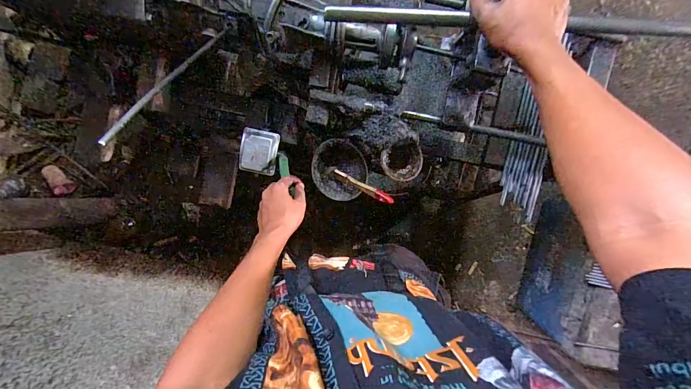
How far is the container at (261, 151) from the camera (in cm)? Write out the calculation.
Edges: (262, 130), (254, 172)
Actual size ≈ 8.7 cm
Apparent size = sqrt((262 - 254)^2 + (172 - 130)^2) = 43 px
Focal length ≈ 330 px
Depth = focal length * actual size / apparent size = 330 * 8.7 / 43 = 66.8 cm
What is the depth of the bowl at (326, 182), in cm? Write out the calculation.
Edges: (339, 138), (339, 201)
Actual size ≈ 13.2 cm
Apparent size = 201 - 138 = 63 px
Depth = focal length * actual size / apparent size = 330 * 13.2 / 63 = 69.1 cm
